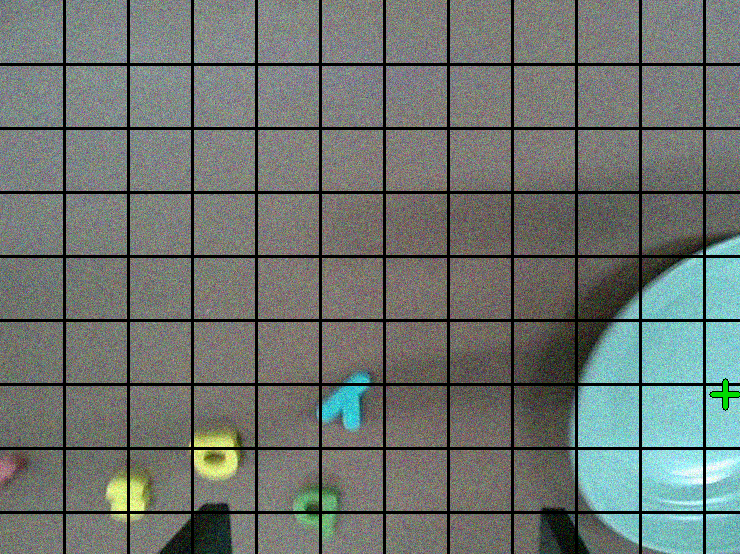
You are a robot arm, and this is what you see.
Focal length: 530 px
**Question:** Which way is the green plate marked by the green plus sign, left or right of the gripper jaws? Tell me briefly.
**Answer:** Going by the photo, right.

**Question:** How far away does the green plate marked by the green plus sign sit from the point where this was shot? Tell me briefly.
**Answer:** About 300 millimetres.

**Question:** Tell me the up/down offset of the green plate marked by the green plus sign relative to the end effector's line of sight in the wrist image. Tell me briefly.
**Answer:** Around 6 millimetres up, I think.

